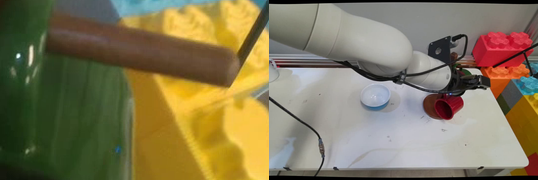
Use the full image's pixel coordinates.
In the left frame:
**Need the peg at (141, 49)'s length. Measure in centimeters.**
4.6 cm

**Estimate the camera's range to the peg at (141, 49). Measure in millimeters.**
145 mm

